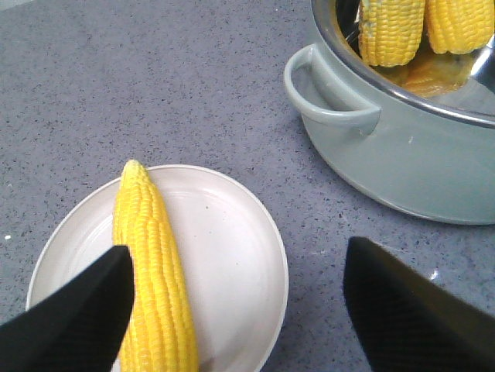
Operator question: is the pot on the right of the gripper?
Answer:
Yes
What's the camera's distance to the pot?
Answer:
0.243 meters
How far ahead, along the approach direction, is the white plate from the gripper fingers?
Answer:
0.170 meters
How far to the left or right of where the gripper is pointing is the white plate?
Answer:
0.006 meters left
